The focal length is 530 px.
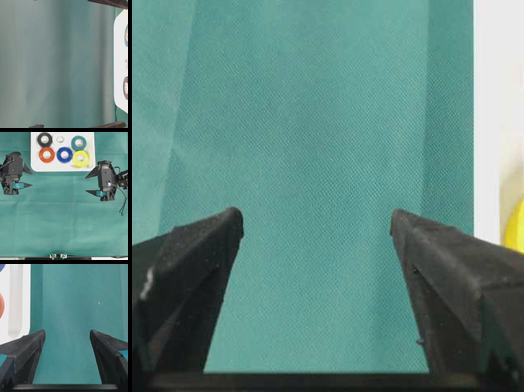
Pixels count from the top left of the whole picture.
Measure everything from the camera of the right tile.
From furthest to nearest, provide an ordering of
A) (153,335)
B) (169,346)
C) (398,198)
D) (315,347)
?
(398,198)
(315,347)
(169,346)
(153,335)

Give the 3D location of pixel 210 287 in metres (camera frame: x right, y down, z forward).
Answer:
(-0.029, 0.023, 0.130)

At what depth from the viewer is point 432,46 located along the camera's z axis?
0.939ft

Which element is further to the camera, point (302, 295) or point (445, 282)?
point (302, 295)

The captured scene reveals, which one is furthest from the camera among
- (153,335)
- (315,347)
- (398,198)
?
(398,198)

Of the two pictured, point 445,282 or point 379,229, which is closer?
point 445,282

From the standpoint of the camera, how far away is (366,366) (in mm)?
246

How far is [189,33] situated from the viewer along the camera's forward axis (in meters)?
0.275

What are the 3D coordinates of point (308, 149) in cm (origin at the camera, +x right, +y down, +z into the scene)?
(-1.0, -2.3, 26.7)

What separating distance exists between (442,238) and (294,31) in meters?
0.193

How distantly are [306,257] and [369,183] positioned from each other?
0.049 meters

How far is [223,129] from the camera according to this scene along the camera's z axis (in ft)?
0.870

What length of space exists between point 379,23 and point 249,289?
15.6 cm

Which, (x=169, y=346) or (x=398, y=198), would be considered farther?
(x=398, y=198)

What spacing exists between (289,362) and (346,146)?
10.8 cm

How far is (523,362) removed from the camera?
0.255 ft

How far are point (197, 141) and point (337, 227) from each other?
0.266 feet

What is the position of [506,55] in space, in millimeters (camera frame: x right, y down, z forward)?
(96, -76, 288)

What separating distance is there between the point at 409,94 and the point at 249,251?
11.6 centimetres

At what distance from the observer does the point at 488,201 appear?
22.5 centimetres

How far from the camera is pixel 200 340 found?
0.397 feet

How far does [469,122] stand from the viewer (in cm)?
27.8

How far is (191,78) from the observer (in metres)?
0.269
